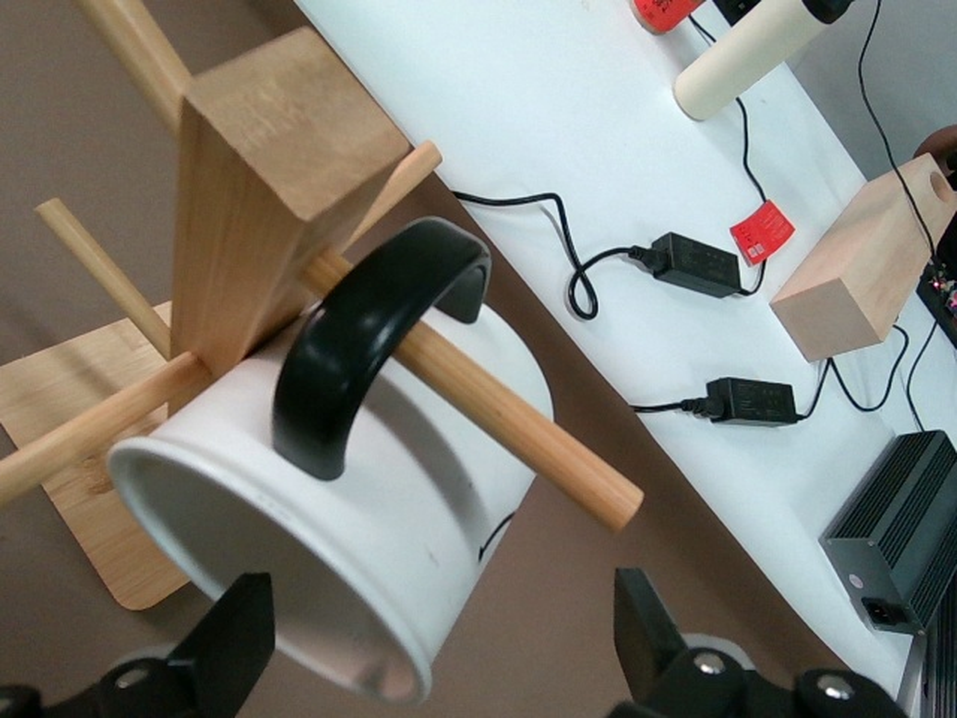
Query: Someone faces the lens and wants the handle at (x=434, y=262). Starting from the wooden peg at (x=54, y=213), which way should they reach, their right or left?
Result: Left
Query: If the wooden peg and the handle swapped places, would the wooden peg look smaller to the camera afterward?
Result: No
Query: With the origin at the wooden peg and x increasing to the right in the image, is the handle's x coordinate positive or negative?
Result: Positive
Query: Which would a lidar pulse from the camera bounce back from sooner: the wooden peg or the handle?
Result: The handle
